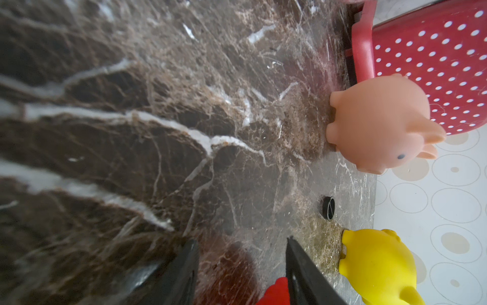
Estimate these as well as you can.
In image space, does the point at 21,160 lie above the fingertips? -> Yes
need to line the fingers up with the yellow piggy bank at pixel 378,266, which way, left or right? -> Right
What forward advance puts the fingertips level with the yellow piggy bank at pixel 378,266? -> About 10.8 cm
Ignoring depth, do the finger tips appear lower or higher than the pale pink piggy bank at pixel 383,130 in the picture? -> Lower
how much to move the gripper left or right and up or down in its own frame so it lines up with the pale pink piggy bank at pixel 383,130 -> Right 16.4 cm, up 2.0 cm
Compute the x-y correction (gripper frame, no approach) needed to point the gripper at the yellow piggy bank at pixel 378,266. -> Right 22.5 cm, down 19.4 cm
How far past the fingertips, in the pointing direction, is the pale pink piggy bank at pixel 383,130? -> About 12.3 cm
